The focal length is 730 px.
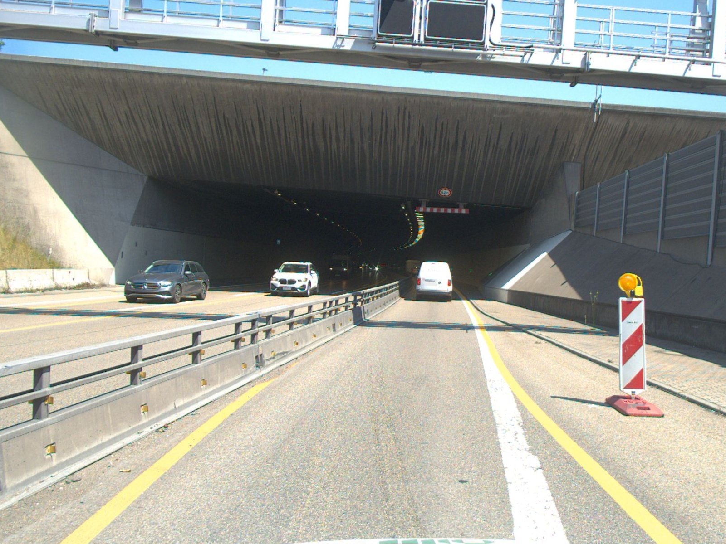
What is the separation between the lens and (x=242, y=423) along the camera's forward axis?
7348 millimetres

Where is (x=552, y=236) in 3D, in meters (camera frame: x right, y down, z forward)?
(9.90, -1.74, 37.87)

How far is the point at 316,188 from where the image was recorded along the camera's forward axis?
40688mm

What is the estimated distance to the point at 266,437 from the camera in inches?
272

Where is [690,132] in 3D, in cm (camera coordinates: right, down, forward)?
(1578, -642, 3454)

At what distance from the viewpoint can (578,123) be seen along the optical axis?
34923 mm

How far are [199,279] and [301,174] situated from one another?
1218 cm

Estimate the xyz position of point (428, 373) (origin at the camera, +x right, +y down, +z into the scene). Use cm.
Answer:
(101, 148, 1121)

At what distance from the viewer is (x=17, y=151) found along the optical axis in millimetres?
36434

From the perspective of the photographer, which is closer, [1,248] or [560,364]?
[560,364]

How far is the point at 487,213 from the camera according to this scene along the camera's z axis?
4467cm

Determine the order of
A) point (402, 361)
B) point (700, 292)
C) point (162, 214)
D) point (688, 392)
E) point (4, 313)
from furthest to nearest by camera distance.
point (162, 214), point (4, 313), point (700, 292), point (402, 361), point (688, 392)

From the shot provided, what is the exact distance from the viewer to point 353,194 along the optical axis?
134ft

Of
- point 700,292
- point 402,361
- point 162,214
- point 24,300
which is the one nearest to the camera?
point 402,361

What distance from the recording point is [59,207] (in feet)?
122

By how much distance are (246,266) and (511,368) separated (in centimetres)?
5379

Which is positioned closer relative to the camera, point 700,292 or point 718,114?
point 700,292

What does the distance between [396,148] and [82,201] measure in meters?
16.2

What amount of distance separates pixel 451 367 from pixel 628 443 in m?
5.19

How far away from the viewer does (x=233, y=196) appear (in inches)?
1904

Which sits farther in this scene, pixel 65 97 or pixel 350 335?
pixel 65 97

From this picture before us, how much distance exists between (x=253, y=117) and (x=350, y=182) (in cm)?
627

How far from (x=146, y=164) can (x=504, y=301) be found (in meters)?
20.5
